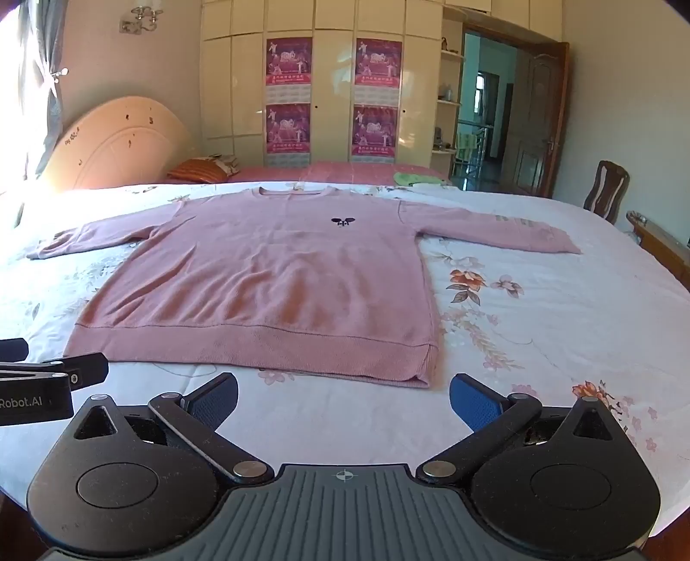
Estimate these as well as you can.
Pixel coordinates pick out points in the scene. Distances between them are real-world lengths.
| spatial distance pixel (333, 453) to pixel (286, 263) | 11.3 in |
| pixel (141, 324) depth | 13.2 in |
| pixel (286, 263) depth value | 17.7 in |
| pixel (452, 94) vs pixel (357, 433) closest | Pixel (357, 433) |
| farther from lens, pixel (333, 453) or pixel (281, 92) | Pixel (281, 92) |
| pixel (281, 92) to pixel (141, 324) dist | 104.8 in |
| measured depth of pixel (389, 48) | 82.4 in |
